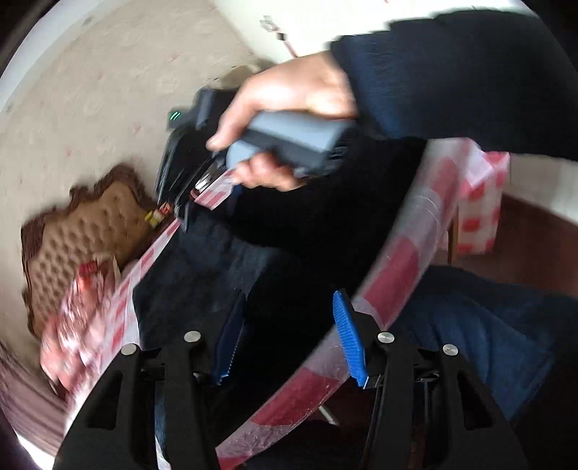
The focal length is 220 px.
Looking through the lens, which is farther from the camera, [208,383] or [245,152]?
[245,152]

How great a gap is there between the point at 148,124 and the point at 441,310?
1850 millimetres

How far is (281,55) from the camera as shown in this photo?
121.6cm

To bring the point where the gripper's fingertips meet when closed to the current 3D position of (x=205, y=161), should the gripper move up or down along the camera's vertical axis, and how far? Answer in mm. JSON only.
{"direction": "up", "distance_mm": 113}

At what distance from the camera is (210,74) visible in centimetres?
130.2

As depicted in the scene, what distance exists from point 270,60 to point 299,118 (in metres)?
1.799

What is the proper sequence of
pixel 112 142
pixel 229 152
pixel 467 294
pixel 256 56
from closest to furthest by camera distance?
pixel 229 152 < pixel 467 294 < pixel 112 142 < pixel 256 56

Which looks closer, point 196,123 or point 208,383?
point 208,383

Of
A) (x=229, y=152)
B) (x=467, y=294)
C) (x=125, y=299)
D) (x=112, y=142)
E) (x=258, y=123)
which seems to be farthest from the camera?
(x=112, y=142)

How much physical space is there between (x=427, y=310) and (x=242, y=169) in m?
0.254

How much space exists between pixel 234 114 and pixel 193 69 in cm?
178.9

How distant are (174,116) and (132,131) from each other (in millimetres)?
1626

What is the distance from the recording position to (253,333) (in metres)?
0.147

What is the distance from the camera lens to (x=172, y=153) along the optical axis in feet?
0.581

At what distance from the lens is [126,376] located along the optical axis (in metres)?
0.047

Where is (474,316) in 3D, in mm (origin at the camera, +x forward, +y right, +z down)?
(173, 201, 85)

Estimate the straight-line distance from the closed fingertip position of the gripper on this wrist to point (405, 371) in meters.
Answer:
0.084

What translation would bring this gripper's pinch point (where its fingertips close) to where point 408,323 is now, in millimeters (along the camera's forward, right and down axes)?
(103, 144, 68)

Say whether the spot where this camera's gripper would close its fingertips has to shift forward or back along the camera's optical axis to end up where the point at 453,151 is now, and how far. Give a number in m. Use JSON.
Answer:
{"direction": "forward", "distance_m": 0.050}

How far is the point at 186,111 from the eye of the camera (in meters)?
0.162

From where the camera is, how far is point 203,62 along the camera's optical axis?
1.233 metres

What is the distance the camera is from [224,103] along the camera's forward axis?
167mm

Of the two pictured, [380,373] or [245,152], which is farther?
[245,152]

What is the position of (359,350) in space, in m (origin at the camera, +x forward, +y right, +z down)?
(0.072, 0.025, 0.041)

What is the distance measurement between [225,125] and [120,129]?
68.17 inches

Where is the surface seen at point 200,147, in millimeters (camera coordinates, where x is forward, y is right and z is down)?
(187, -86, -87)

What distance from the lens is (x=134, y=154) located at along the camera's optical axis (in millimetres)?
1260
